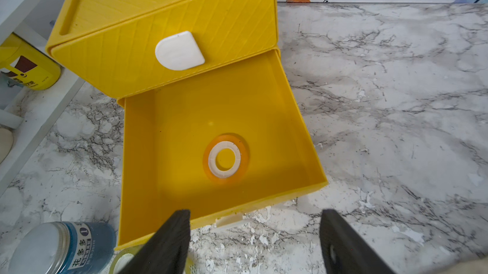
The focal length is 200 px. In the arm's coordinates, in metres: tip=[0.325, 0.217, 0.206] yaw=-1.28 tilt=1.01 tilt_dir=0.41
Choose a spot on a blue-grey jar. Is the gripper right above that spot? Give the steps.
Blue-grey jar: at (63, 252)
Where the gripper would land: (277, 232)
Gap right in the image ≈ -0.239 m
Gap up in the image ≈ -0.021 m
Image right, in the arm's axes = (cos(yaw), sin(yaw)) = (cos(-1.28), sin(-1.28)) = (0.287, -0.958)
Image up, in the arm's axes = (-sin(yaw), cos(yaw)) = (0.958, 0.287)
Move = gap right · image right + gap up · image up = -0.239 · (0.287, -0.958) + (-0.021) · (0.958, 0.287) = (-0.089, 0.223) m
Goal = tip + move = (0.325, 0.217) + (-0.089, 0.223) = (0.236, 0.440) m
Distance to move = √((-0.089)² + 0.223²) = 0.240 m
Lined up (within 0.02 m)? 0.240 ≥ 0.02, so no
